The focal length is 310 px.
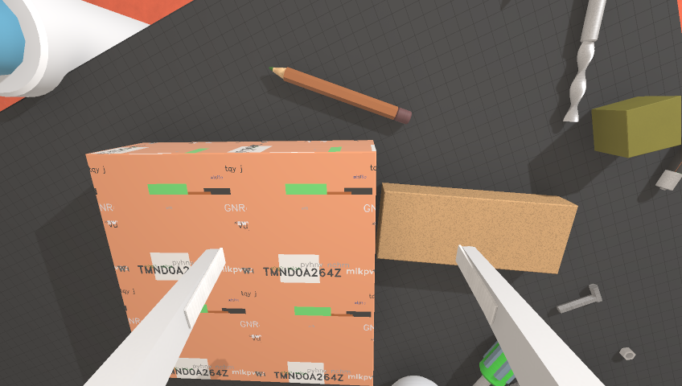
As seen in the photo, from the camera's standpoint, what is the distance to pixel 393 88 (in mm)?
241

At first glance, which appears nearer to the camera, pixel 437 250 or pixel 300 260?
pixel 300 260

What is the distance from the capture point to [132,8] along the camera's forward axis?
3.527ft

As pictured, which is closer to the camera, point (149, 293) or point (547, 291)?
point (149, 293)

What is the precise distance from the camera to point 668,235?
0.855 feet

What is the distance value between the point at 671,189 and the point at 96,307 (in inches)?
20.85

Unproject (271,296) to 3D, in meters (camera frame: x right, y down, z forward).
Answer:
(-0.052, 0.077, 0.232)

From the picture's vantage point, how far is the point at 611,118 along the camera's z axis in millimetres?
219

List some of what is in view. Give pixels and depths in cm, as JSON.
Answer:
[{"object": "battery", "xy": [671, 173], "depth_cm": 23.8}, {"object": "cube", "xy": [638, 125], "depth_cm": 20.7}, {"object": "hex key", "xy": [582, 300], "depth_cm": 27.8}, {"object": "screwdriver", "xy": [495, 368], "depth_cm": 28.3}, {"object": "box", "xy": [474, 223], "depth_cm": 24.1}, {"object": "pencil", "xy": [343, 94], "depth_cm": 23.5}]

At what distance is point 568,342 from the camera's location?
0.974ft

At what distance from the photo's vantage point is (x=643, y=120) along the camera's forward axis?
0.206 m

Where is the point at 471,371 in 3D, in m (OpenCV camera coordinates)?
(0.133, 0.181, 0.313)

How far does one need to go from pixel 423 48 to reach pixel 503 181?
12.5 cm

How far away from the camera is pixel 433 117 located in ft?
0.804

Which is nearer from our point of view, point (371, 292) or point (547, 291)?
point (371, 292)

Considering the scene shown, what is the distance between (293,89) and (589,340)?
35.6 centimetres

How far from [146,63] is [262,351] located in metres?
0.248

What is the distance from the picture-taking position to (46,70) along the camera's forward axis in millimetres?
237
